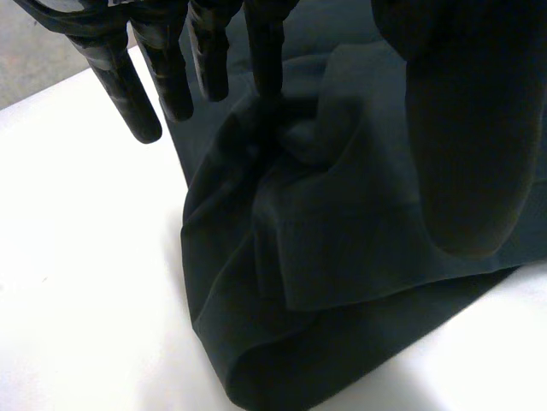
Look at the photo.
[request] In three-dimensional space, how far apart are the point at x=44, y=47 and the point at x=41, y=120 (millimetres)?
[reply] The distance is about 170 millimetres.
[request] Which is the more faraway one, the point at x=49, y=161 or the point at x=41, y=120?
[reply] The farther one is the point at x=41, y=120.
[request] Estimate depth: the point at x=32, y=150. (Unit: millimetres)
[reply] Somewhere near 510 millimetres.
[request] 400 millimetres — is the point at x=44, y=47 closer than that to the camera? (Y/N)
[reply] N
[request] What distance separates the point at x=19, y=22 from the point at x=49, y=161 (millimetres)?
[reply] The distance is about 313 millimetres.
